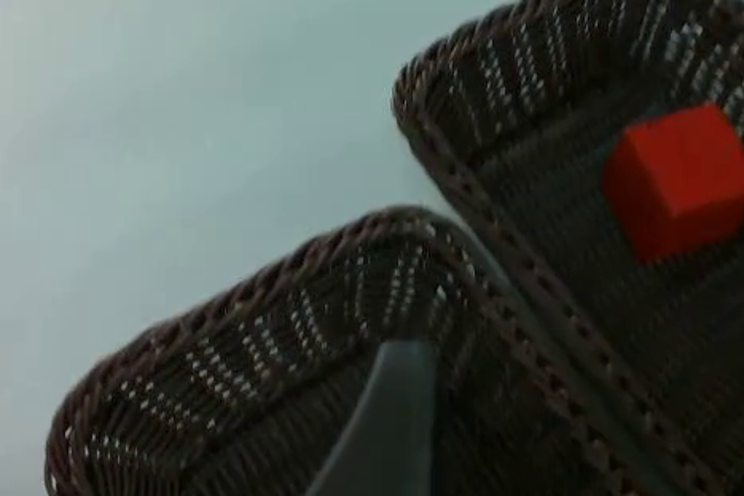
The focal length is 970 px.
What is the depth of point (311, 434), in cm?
43.1
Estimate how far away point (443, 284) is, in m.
0.434
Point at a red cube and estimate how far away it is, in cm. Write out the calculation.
Position in the image: (684, 184)
Edges: (661, 117), (704, 244)
Size in the image = √((704 - 661)² + (244 - 117)²) = 134 px
Real size ≈ 6.7 cm
Distance from the camera = focal length × real size / size in the image = 970 × 6.7 / 134 = 48.5 cm
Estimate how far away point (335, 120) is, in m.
0.534
